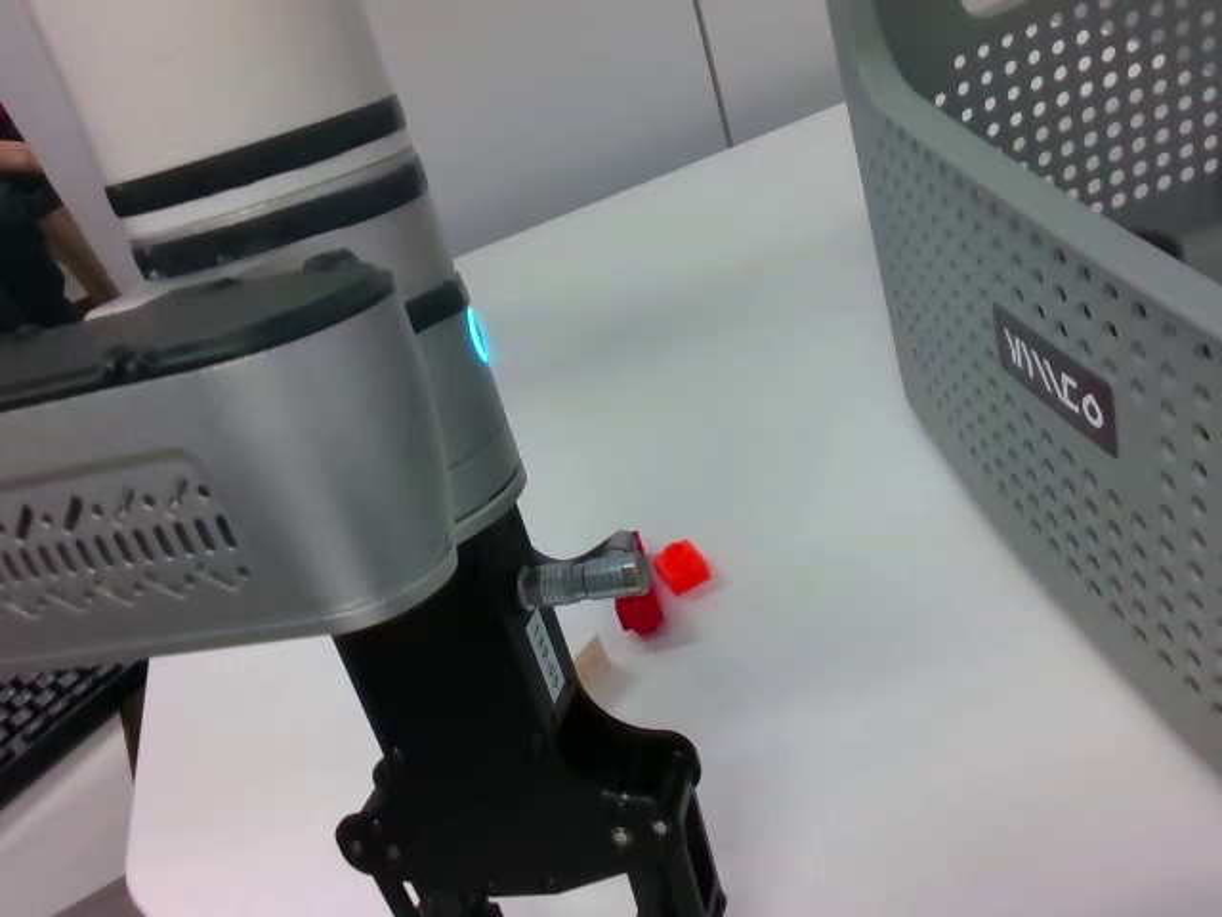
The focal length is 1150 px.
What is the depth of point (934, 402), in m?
0.402
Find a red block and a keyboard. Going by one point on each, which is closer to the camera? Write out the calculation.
Red block: at (680, 564), depth: about 42.4 cm
Keyboard: at (52, 711), depth: about 79.9 cm
Depths: 42.4 < 79.9
Answer: red block
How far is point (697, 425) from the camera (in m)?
0.503
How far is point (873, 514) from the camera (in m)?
0.428
